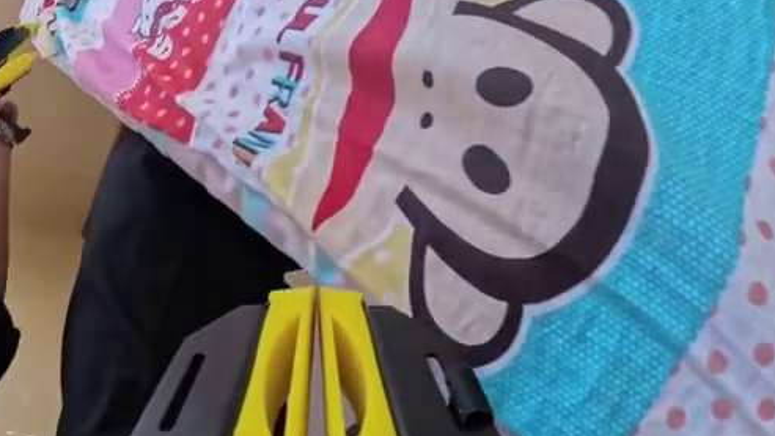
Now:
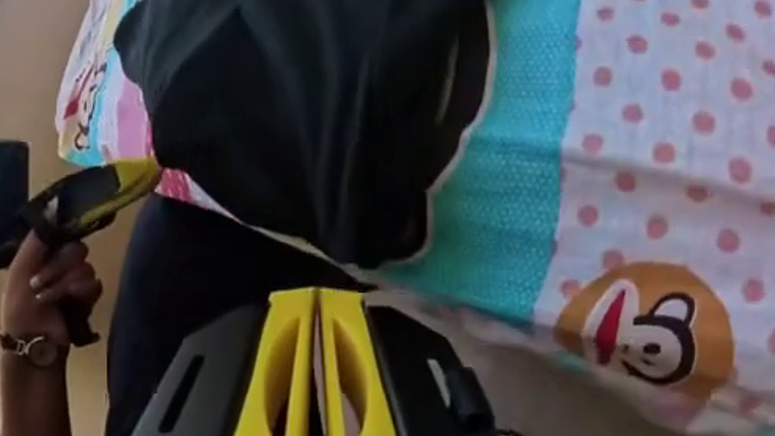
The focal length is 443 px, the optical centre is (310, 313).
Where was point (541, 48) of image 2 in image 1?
[701, 223]
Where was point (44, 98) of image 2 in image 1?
out of view
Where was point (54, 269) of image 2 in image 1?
moved
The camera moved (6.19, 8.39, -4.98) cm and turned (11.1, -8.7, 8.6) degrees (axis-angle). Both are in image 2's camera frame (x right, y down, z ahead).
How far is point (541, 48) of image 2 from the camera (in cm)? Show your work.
Same point in image 1: (701, 223)
Lens distortion: too large to triangulate
Estimated depth ~ 16.3 cm
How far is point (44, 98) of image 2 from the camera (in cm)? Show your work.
Same point in image 1: out of view, so can't triangulate
Estimated depth ~ 115.3 cm
